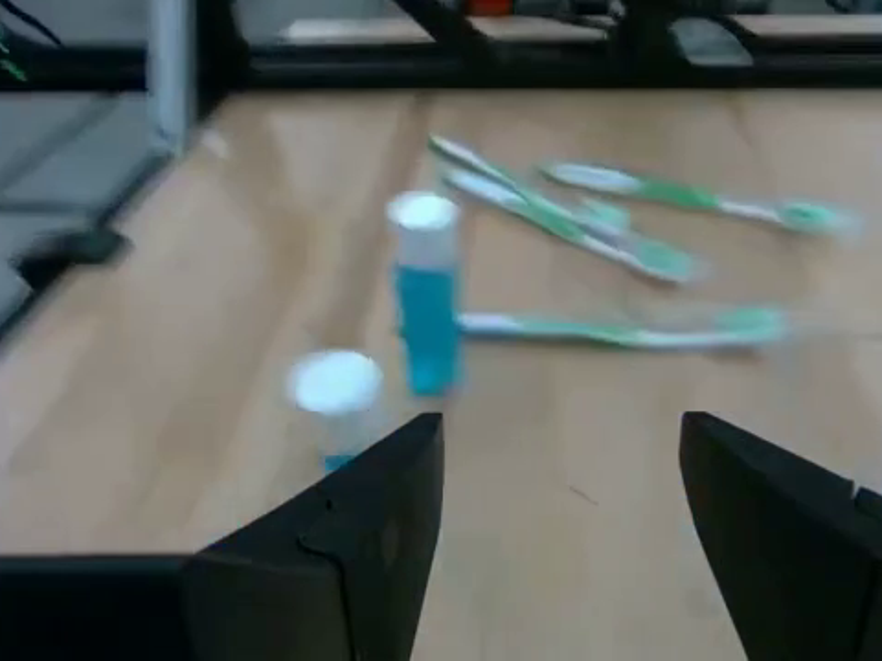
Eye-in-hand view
For an observer opposite the camera and looking at it, does the white lid at pixel (337,377) appear to the left of the toothbrush at pixel (802,217)? Answer: no
If a sensor reports each object's distance from the lens in meters, which reading would be higher, the white lid at pixel (337,377) or the toothbrush at pixel (802,217)? Answer: the toothbrush
Would an on-camera flash light the toothbrush at pixel (802,217) more strongly than the small blue bottle at pixel (421,212)? Answer: no
Someone faces the lens and wants the toothbrush at pixel (802,217). Starting from the small blue bottle at pixel (421,212), which way should they reach, their right or left? Answer: left
